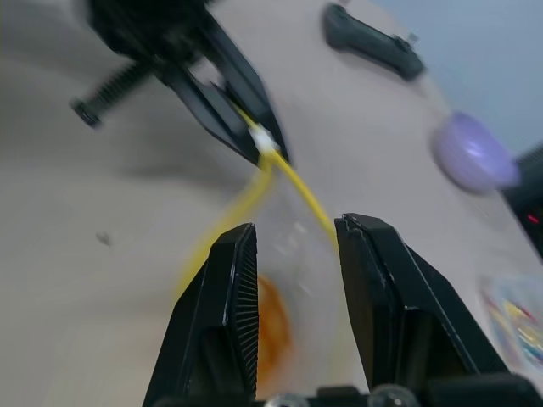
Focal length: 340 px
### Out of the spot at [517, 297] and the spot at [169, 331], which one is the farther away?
spot at [517, 297]

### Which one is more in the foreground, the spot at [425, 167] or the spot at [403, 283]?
spot at [403, 283]

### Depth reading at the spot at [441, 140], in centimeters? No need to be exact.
47

